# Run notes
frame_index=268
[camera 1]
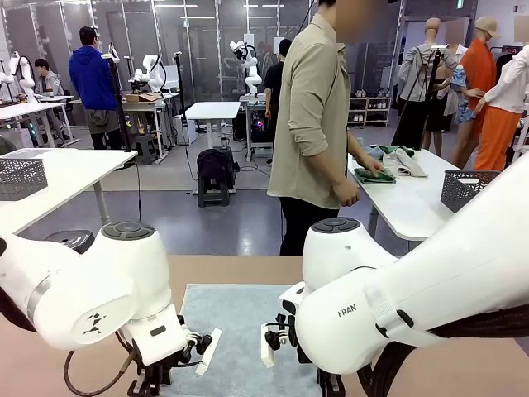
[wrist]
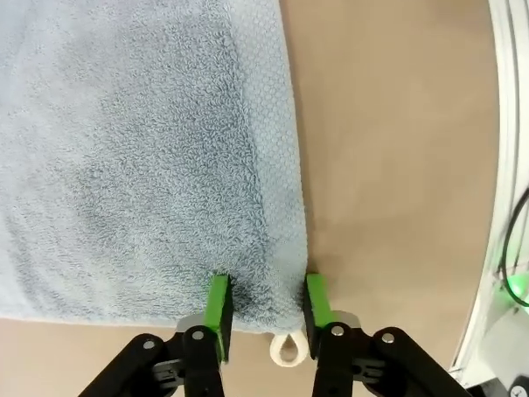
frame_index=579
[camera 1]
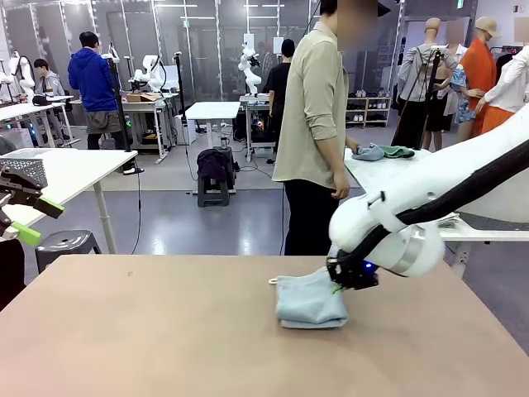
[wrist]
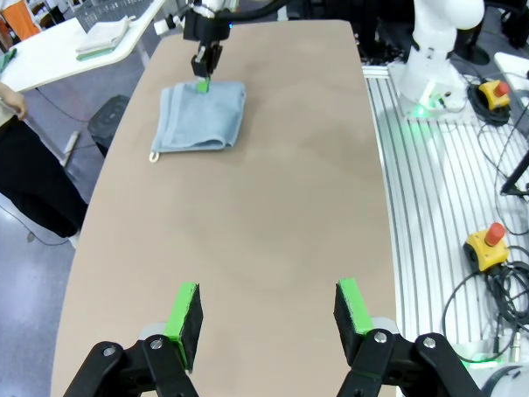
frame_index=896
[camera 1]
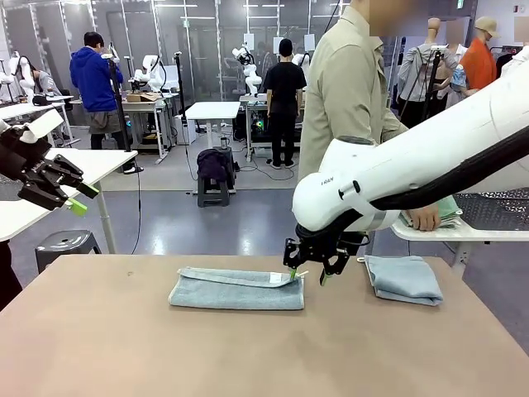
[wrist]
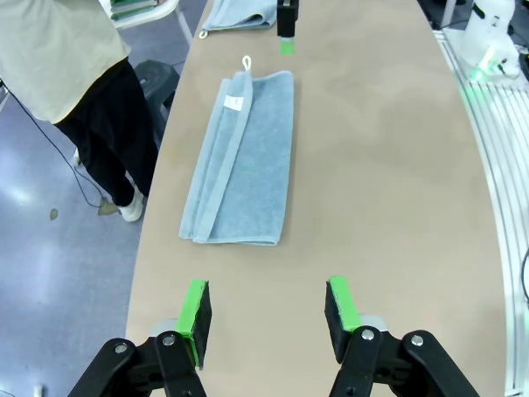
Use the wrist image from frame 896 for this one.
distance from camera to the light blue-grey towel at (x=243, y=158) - 536 mm
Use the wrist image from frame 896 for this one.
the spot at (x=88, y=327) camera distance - 1364 mm
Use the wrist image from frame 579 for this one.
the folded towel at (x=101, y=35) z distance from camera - 951 mm
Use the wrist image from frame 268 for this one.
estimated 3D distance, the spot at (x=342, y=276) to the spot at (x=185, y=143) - 96 mm
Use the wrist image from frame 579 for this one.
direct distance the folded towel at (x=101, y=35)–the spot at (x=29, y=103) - 2345 mm
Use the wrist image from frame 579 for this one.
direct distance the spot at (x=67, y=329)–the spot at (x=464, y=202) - 891 mm
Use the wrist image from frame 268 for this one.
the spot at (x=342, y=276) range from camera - 150 mm
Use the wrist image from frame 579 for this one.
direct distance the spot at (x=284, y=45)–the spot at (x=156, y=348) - 849 mm
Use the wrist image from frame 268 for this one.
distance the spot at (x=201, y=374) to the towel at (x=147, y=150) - 91 mm
